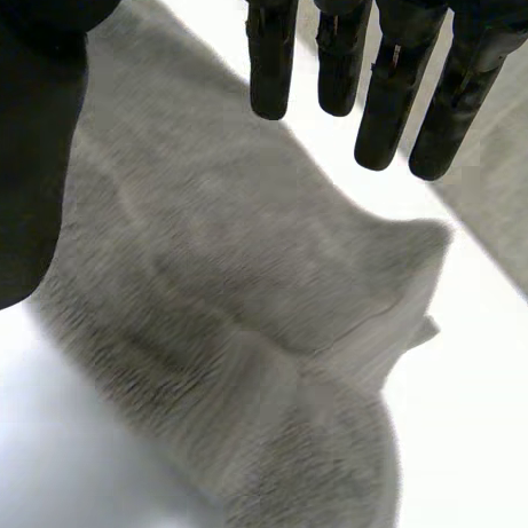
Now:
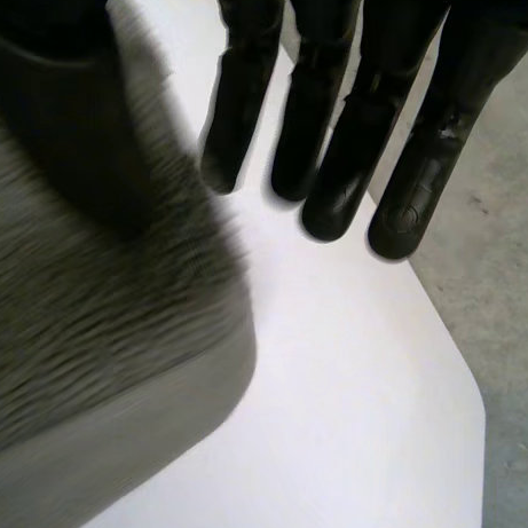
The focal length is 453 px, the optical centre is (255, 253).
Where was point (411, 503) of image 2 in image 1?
out of view
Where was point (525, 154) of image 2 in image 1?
out of view
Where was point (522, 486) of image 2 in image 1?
out of view
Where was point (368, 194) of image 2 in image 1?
out of view
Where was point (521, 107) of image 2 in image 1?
out of view
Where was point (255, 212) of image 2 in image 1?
[519, 459]
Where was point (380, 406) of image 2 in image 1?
out of view
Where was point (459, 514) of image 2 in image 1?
out of view
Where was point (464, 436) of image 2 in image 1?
out of view
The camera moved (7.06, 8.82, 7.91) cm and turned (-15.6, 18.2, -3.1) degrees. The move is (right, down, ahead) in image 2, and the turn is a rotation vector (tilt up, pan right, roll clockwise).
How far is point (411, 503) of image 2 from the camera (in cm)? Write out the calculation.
Match in image 1: out of view, so can't triangulate
Depth by eye ≈ 31.4 cm
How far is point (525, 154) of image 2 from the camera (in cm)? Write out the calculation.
Match in image 1: out of view, so can't triangulate
Depth by eye ≈ 50.8 cm
